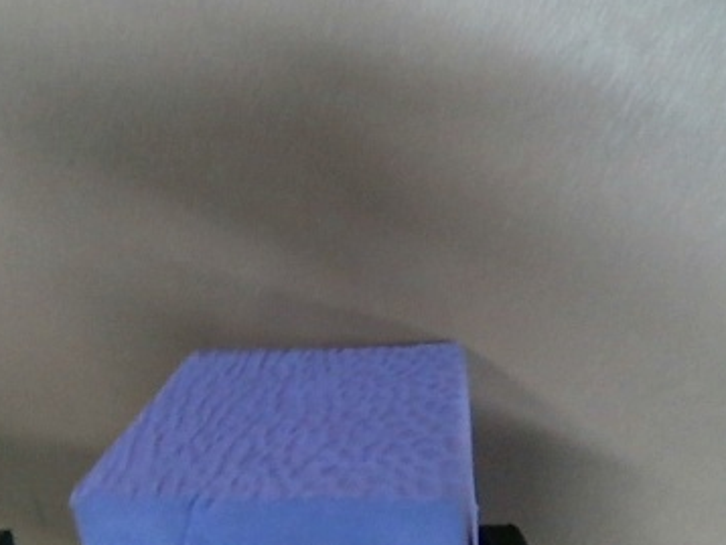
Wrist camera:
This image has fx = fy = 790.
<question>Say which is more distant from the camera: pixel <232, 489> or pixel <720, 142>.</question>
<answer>Pixel <720, 142>.</answer>
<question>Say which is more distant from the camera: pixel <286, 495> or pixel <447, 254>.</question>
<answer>Pixel <447, 254>.</answer>
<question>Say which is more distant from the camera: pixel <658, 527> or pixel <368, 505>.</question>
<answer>Pixel <658, 527>.</answer>
